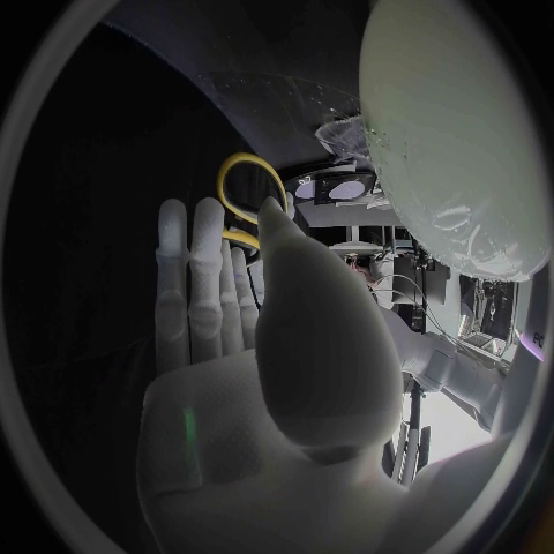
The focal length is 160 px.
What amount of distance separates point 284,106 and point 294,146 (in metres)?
0.076

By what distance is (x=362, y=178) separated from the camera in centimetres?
27.2

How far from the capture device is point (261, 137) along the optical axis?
20.9 centimetres

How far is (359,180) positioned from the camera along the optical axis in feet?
0.927

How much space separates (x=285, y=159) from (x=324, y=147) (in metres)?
0.077

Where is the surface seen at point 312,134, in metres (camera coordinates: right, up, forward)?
(0.061, 0.173, 0.195)

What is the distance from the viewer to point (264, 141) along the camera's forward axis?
0.217 meters

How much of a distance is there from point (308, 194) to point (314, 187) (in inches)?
1.49

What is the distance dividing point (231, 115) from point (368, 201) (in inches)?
15.31

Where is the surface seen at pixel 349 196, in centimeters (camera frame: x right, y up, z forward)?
(20.5, 17.0, 36.5)

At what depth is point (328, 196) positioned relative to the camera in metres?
0.375

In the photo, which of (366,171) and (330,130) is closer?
(330,130)

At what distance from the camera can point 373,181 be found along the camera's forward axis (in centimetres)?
27.7

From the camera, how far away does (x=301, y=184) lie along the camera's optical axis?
1.057 ft

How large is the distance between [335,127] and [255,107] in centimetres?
11.2

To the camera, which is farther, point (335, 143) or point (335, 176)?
point (335, 176)

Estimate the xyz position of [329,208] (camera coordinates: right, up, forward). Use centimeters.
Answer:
(19.0, 18.1, 47.9)

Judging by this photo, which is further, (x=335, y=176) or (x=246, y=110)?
(x=335, y=176)

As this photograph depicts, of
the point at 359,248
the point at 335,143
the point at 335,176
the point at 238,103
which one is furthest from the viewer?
the point at 359,248

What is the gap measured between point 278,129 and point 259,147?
50 millimetres

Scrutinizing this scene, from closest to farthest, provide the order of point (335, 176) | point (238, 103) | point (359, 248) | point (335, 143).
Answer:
point (238, 103)
point (335, 143)
point (335, 176)
point (359, 248)

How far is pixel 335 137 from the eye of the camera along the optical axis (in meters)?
0.191

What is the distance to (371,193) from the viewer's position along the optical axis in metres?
0.325
